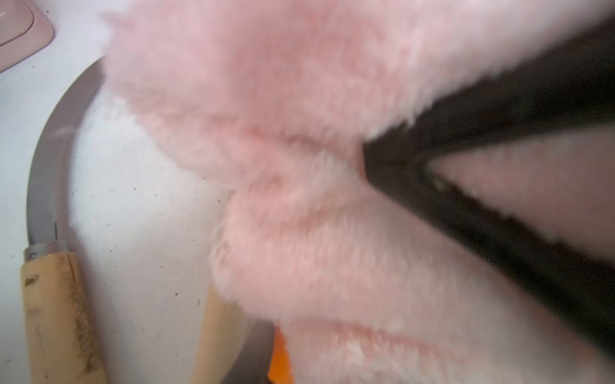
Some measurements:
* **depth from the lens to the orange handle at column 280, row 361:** 84 mm
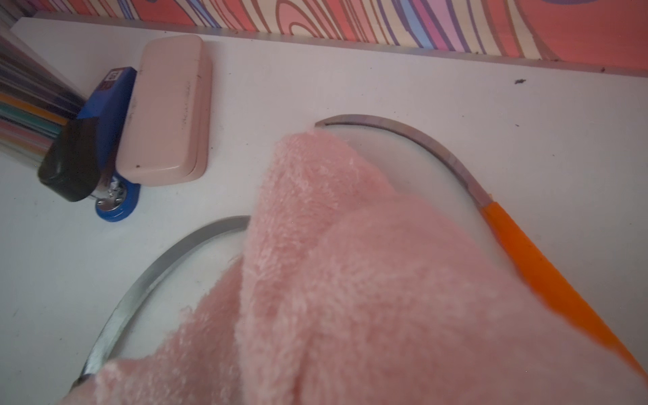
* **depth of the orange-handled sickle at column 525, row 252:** 165 mm
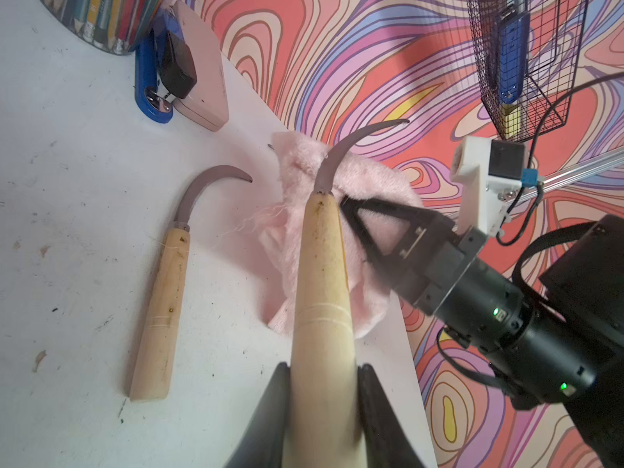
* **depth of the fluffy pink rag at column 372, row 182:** 219 mm
